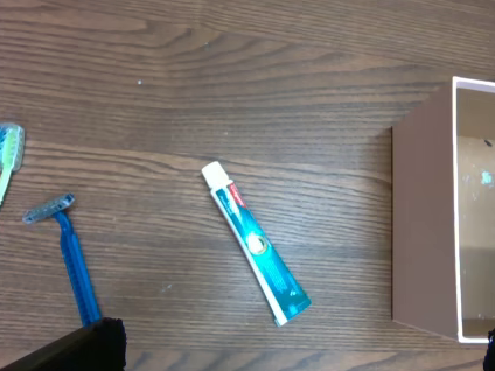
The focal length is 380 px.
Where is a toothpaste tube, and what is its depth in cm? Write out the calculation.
Pixel: (287, 299)
Edge pixels: (217, 162), (295, 315)
Size in the image = sqrt((295 - 217)**2 + (315 - 162)**2) = 172 px
Actual size ~ 14.2 cm
Distance = focal length * actual size / size in the image = 380 * 14.2 / 172 = 31.4 cm
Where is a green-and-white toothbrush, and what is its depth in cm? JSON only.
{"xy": [2, 141], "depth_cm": 28.3}
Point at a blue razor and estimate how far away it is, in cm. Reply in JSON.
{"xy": [51, 209], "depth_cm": 28.1}
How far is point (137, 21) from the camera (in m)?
0.335
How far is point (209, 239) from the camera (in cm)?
31.8
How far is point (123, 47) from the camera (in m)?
0.329
